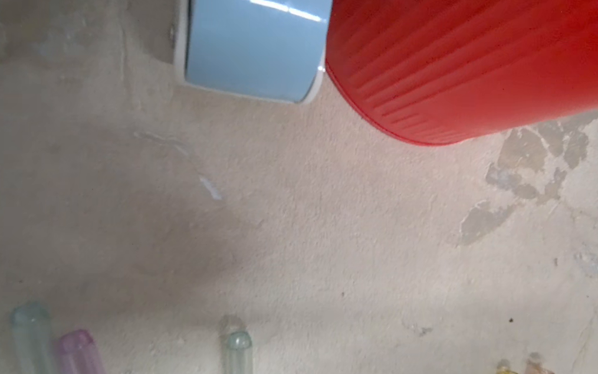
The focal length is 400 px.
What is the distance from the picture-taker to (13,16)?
12.4 cm

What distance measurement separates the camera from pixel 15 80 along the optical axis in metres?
0.123

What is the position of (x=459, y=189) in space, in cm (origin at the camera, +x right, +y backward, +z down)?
(7.1, -16.7, 0.1)

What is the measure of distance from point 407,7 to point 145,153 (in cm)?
8.7

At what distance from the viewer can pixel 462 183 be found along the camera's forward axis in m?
0.168

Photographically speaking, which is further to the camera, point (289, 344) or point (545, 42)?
point (289, 344)

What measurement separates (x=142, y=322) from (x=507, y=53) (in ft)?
0.408

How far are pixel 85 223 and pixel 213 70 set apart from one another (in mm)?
59

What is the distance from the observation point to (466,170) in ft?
0.556

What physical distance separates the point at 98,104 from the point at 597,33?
0.128m

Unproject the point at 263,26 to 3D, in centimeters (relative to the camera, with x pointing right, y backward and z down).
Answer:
(-0.8, -9.8, -3.4)

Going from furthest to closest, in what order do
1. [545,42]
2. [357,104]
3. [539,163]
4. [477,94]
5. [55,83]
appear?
[539,163]
[357,104]
[55,83]
[477,94]
[545,42]

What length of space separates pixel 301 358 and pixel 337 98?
9.1 centimetres

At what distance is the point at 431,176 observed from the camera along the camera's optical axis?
0.536 ft

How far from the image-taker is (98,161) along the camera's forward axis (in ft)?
0.418

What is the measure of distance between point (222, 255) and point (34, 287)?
5.2 cm

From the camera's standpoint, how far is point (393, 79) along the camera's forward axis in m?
0.125

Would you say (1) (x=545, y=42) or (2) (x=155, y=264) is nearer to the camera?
(1) (x=545, y=42)

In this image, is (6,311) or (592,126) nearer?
(6,311)

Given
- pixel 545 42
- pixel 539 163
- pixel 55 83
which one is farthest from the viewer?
pixel 539 163

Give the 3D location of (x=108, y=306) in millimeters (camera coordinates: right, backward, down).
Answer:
(-57, -125, 35)

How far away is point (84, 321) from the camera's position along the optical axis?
0.123 m

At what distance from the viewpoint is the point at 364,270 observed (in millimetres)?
151
